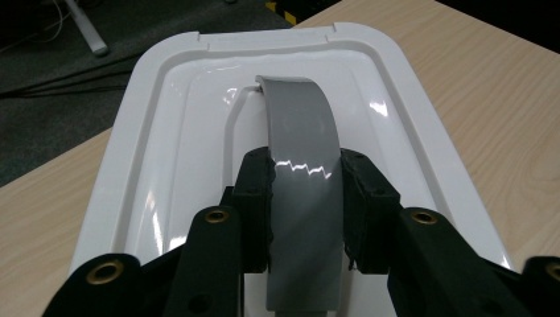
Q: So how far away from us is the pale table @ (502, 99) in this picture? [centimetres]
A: 33.5
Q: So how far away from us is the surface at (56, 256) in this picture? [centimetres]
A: 24.5
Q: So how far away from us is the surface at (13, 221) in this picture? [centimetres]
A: 26.5
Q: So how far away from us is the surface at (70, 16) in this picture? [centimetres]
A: 155.4
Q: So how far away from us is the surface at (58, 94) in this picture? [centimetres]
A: 124.3
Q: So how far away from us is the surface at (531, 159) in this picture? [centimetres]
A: 29.0
